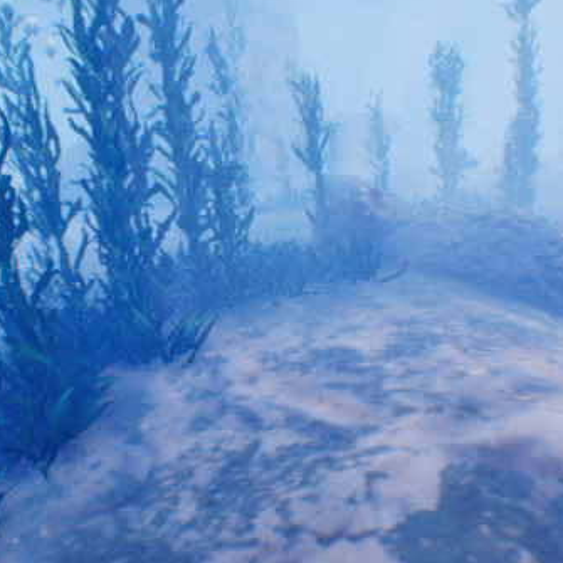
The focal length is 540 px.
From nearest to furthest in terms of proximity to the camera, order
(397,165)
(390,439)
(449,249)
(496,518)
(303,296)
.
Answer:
(496,518)
(390,439)
(303,296)
(449,249)
(397,165)

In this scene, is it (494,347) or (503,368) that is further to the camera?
(494,347)

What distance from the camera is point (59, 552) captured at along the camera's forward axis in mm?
4399

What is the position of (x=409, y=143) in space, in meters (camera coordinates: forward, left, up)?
(46.57, -10.47, 11.65)

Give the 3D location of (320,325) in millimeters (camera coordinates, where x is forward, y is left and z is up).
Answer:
(9253, -601, -733)

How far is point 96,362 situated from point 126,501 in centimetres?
337

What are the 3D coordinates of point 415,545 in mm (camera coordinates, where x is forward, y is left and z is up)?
(3356, -777, -1569)

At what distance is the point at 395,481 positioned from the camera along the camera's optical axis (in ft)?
13.1

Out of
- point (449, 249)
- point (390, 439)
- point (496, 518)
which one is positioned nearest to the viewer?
point (496, 518)

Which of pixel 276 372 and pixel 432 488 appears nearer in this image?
pixel 432 488

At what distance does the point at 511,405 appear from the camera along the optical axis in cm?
470

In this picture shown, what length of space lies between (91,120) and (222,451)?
484 centimetres

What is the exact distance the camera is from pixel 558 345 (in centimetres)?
841

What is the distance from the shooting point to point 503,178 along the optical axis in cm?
1741

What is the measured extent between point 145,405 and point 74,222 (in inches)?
737

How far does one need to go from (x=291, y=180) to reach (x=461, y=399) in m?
25.9

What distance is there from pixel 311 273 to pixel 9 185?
271 inches

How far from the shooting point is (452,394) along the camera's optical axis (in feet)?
17.0

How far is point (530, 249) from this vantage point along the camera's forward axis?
12.1 m

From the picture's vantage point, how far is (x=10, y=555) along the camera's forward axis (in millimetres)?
4461

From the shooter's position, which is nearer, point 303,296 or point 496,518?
point 496,518

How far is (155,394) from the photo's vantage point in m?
7.29

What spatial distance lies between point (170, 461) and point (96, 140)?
4.50 m
